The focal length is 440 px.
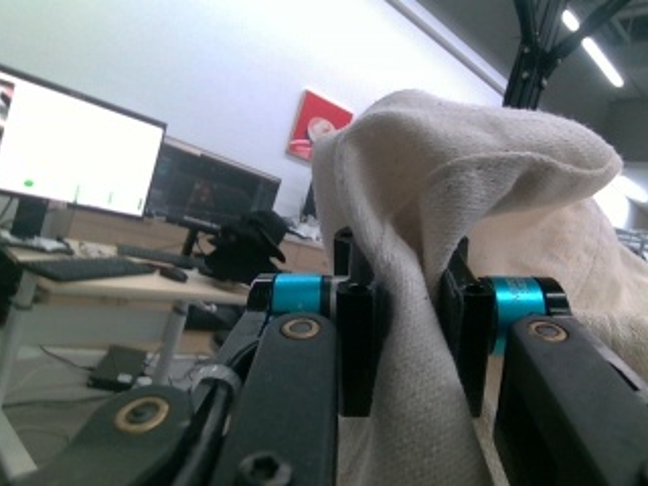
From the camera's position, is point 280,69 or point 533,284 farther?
point 280,69

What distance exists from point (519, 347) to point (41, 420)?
77.86 inches

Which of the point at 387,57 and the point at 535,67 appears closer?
the point at 535,67

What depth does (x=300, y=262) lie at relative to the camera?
2.907 m

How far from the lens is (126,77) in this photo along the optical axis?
264.0 centimetres

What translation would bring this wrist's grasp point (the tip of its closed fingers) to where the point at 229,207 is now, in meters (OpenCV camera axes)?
(-0.412, -0.156, 1.772)

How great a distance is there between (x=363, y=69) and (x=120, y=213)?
2.612 metres

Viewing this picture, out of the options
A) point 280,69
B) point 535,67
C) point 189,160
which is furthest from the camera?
point 280,69

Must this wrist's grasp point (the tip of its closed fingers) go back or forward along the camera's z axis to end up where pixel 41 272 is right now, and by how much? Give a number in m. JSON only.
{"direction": "forward", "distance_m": 1.044}

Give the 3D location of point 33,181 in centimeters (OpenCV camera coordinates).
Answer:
(-86.9, -18.5, 136.6)

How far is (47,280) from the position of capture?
3.755ft

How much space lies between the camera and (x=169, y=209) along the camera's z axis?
175.7 centimetres

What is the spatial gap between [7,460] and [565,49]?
6.948 ft

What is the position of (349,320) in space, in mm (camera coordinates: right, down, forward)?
(5, 15, 86)

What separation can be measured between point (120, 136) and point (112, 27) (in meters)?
1.456

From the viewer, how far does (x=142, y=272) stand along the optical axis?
1477mm

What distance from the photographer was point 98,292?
1228mm

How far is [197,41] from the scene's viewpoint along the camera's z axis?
2.809m

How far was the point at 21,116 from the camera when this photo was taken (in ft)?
4.316

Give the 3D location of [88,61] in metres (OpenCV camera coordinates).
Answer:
(-1.312, -1.012, 2.518)

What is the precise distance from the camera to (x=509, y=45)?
14.454 ft

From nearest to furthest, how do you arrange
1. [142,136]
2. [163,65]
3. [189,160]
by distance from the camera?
1. [142,136]
2. [189,160]
3. [163,65]

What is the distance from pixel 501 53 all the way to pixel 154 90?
11.271 ft

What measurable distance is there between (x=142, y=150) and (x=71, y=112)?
23.5 centimetres

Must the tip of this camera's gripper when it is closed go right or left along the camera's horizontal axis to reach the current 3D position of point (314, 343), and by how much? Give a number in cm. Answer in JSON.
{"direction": "left", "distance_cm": 2.0}

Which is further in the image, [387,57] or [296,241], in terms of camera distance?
[387,57]

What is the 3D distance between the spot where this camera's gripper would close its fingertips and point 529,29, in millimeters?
1558
